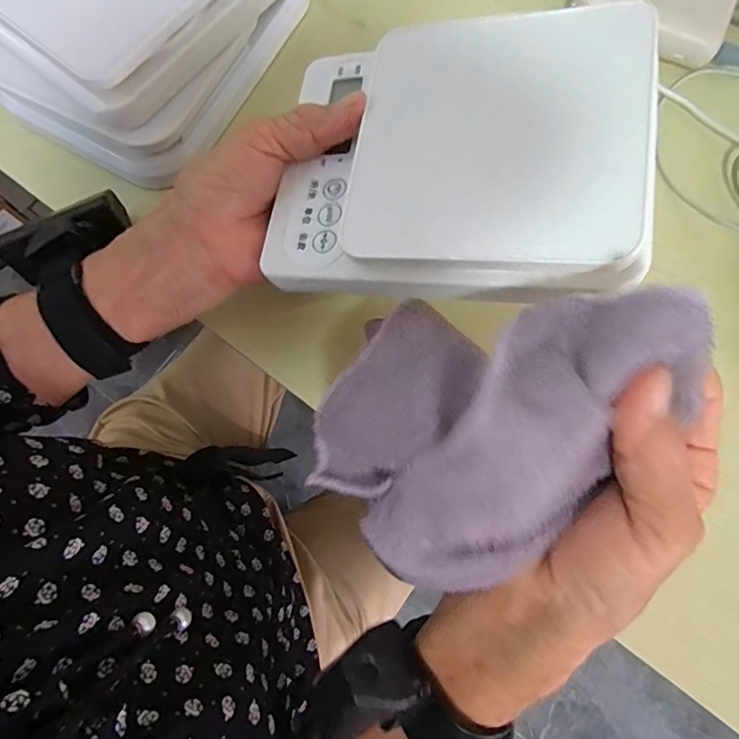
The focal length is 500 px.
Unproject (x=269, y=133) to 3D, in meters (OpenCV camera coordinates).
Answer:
(-0.049, -0.115, 0.245)

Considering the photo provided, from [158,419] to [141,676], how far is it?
338 mm

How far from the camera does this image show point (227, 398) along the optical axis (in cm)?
59.2

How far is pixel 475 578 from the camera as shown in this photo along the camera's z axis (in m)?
0.208

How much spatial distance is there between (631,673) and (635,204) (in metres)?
1.046

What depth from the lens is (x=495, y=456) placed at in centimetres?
16.7

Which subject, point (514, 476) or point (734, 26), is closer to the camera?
point (514, 476)

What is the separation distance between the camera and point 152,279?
0.262 meters

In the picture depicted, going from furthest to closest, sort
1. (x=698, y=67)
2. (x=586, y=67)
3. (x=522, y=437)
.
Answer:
(x=698, y=67), (x=586, y=67), (x=522, y=437)

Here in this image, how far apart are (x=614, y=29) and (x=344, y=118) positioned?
0.398ft

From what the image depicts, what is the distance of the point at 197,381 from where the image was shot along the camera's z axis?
1.934 feet

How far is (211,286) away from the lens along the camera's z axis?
268 millimetres

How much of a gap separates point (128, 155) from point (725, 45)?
409 millimetres

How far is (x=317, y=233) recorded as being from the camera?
9.72 inches

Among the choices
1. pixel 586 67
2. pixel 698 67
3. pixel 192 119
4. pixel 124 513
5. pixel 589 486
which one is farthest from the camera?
pixel 698 67

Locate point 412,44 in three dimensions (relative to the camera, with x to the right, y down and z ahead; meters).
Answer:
(0.020, -0.154, 0.239)

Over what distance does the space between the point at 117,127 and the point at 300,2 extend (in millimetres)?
164

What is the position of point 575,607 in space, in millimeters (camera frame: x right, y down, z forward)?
(76, 88, 186)

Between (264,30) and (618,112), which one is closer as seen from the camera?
(618,112)

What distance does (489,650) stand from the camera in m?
0.216

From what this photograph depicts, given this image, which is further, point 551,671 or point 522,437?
point 551,671

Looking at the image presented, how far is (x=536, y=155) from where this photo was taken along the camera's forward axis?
0.700 feet

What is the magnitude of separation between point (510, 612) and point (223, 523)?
25.3cm
